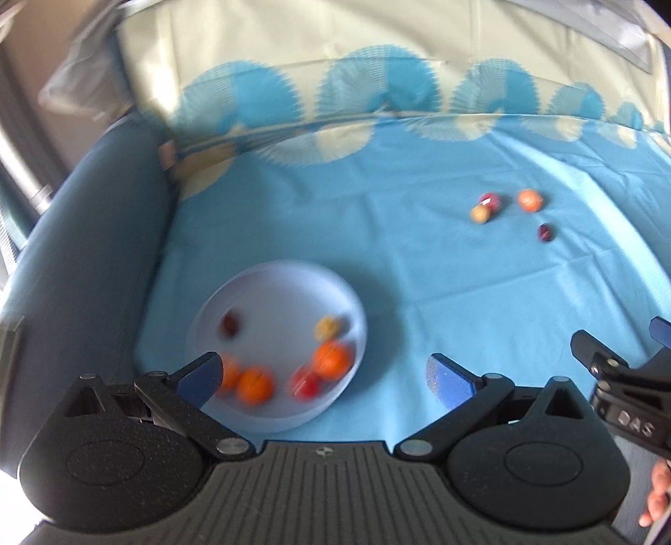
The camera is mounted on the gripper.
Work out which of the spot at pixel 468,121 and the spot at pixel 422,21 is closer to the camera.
spot at pixel 422,21
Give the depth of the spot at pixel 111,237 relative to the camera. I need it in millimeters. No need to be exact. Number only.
361
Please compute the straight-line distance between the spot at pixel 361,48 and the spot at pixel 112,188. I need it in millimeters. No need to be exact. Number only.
512
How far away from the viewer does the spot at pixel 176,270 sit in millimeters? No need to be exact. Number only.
437
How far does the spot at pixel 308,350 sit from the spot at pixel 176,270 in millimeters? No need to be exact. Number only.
251
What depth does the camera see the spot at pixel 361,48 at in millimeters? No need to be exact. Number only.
480
